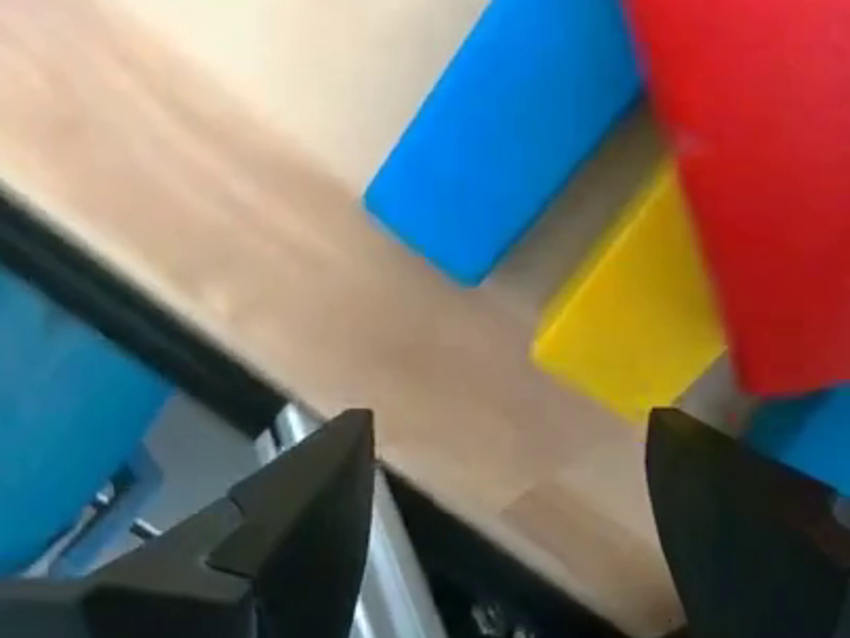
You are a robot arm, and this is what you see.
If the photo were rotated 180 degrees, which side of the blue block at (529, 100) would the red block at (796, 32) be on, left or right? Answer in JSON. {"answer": "left"}
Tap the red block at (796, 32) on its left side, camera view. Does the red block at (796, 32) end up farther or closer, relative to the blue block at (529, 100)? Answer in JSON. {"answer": "farther"}
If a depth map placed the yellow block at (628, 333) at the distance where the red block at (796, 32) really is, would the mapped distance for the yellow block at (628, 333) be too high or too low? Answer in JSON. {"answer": "too low"}
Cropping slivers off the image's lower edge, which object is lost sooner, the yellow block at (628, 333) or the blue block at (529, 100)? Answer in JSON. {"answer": "the yellow block"}
